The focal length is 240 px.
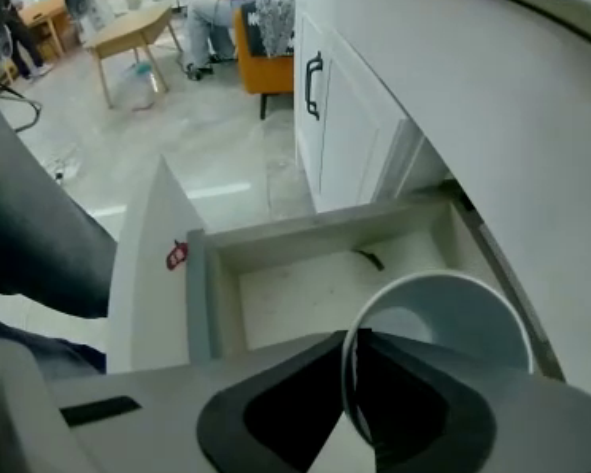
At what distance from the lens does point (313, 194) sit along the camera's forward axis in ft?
2.261

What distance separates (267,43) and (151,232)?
3.318ft

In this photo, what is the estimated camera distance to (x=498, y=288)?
14.8 cm

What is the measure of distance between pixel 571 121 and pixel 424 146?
133 mm

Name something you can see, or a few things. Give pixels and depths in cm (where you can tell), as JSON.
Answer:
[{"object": "open drawer", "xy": [309, 275], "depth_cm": 23.1}, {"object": "white cup", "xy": [459, 315], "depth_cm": 10.6}, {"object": "cabinet door", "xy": [318, 97]}]

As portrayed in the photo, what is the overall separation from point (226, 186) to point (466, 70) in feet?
3.069

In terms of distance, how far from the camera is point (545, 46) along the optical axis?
1.39 inches

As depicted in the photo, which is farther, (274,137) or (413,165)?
(274,137)

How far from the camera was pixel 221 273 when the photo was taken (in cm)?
19.3

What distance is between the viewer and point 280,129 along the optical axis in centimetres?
106.3

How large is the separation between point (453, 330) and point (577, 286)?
2.91 inches

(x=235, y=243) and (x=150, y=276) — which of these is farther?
(x=235, y=243)

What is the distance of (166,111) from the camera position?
1.213 metres

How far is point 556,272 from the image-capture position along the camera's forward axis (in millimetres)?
55

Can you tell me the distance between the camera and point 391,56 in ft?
0.460

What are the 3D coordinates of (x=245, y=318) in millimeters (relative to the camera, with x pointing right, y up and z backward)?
(-47, -74, -221)

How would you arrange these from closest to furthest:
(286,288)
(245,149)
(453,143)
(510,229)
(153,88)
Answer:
(510,229)
(453,143)
(286,288)
(245,149)
(153,88)

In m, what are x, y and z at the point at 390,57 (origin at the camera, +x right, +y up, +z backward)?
(0.066, 0.138, -0.143)
